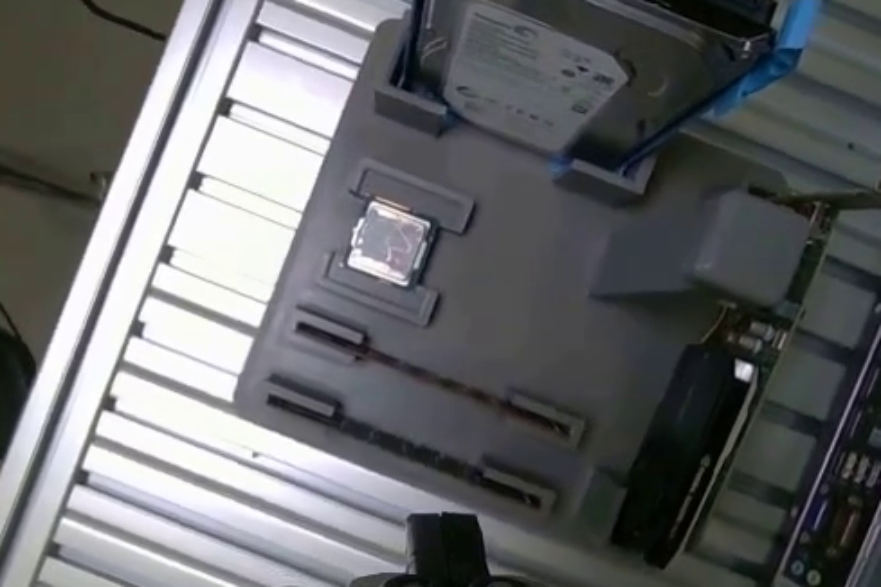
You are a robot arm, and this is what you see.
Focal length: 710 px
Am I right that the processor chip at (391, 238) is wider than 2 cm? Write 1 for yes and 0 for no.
1
